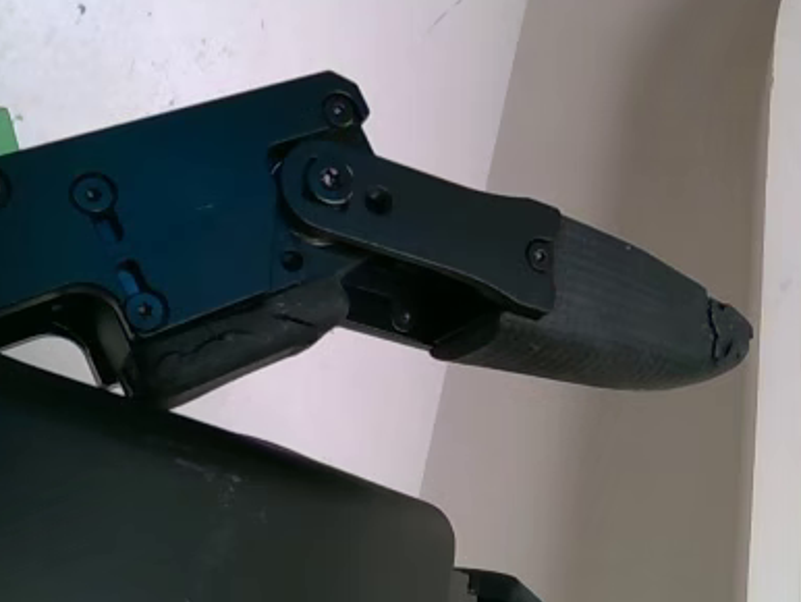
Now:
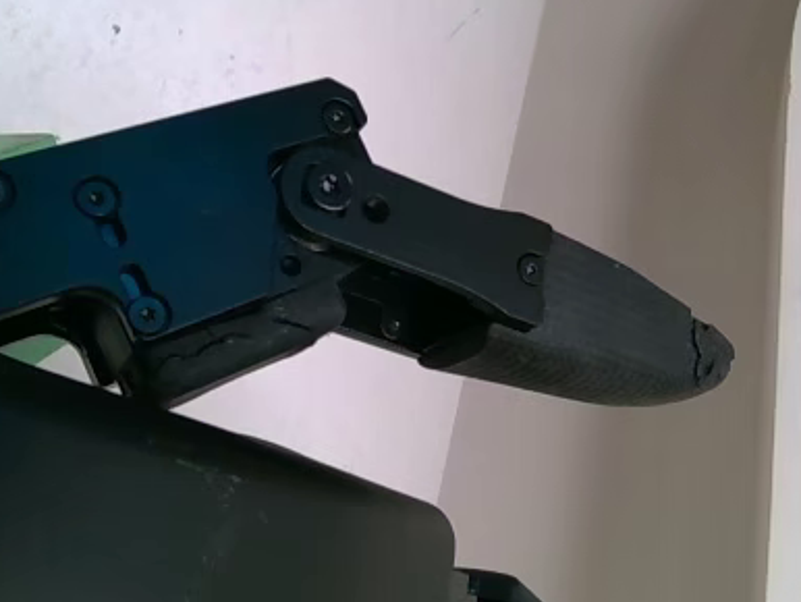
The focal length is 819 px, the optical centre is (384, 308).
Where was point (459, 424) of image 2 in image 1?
[441, 420]
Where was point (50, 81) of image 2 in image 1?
[13, 60]
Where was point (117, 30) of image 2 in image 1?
[82, 9]
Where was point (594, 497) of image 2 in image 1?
[579, 491]
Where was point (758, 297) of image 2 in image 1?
[742, 291]
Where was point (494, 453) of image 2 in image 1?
[479, 448]
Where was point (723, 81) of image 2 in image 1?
[707, 76]
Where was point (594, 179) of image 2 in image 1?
[579, 174]
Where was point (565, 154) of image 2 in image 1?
[550, 149]
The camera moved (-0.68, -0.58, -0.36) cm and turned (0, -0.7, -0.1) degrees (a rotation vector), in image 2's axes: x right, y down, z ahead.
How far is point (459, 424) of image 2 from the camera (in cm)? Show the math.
In image 1: (441, 420)
Lens distortion: small
Corrected for the turn = (441, 420) rotated by (0, 0.7, 0.1) degrees = (451, 420)
Shift in x = 451 − 459 = -8 px, too small to triangulate
Depth ≈ 87.3 cm
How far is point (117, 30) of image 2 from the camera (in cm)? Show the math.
In image 1: (82, 9)
Lens distortion: small
Corrected for the turn = (82, 9) rotated by (0, 0.7, 0.1) degrees = (94, 10)
Shift in x = 94 − 117 = -23 px
Pixels from centre = 94 − 384 = -290 px
Depth = (focal length × move right − pixels from centre × move ahead) ÷ shift = (819 × (-0.68) − (-290) × (-0.36)) ÷ (-23) = (-556.92 − 104.4) ÷ (-23) = -661.32 ÷ (-23) = 28.8 cm
